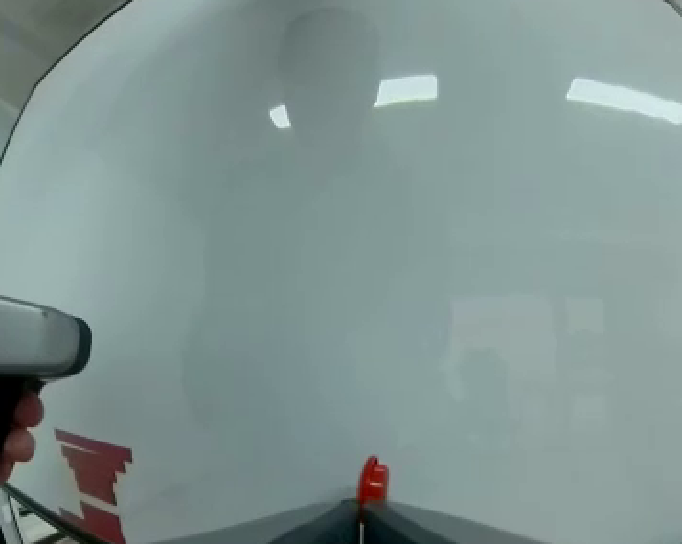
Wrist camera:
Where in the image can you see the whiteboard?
(414, 253)

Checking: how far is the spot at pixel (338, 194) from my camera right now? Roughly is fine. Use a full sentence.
The spot at pixel (338, 194) sits 20 centimetres from the camera.

